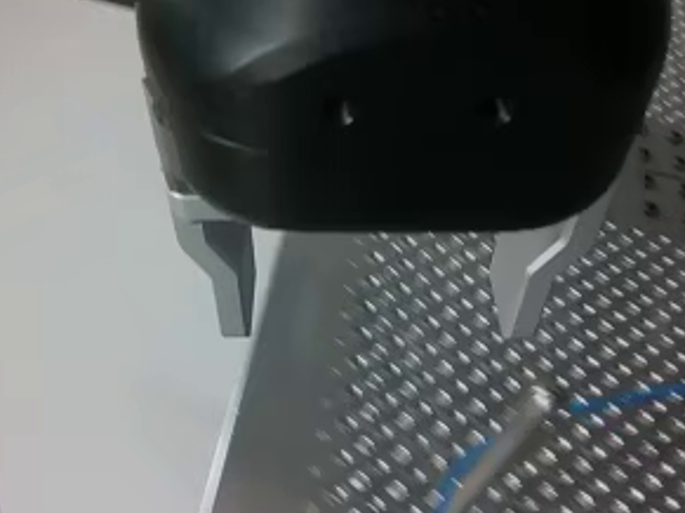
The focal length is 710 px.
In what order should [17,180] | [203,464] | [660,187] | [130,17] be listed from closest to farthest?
[203,464], [17,180], [660,187], [130,17]

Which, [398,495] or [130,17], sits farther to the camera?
[130,17]

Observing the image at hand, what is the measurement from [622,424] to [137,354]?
0.284 meters

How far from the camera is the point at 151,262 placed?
0.446 m

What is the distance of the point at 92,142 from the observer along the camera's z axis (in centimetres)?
51.3

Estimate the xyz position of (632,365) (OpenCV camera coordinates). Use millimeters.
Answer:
(180, 68, 449)

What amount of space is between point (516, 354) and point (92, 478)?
10.00 inches

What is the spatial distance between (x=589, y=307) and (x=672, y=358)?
0.058 meters

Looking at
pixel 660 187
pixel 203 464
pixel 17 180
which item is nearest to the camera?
pixel 203 464

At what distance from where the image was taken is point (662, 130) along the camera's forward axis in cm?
60.1

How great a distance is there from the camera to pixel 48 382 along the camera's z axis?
1.254 ft

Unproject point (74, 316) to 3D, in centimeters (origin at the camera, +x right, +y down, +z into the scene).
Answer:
(-15.6, 3.5, 41.1)

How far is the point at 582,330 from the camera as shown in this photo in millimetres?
460

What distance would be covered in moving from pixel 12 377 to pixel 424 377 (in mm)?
230

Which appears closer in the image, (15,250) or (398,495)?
(398,495)

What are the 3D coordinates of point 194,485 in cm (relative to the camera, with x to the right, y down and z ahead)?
(-7.5, 11.7, 35.8)

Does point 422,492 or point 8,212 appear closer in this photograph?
point 422,492

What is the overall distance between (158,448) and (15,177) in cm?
22.6

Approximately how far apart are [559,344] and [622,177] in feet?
0.576

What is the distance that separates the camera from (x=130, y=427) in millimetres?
372

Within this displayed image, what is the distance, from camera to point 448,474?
0.384 m

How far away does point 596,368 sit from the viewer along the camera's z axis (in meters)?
0.443

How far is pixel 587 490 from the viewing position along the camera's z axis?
1.284 ft
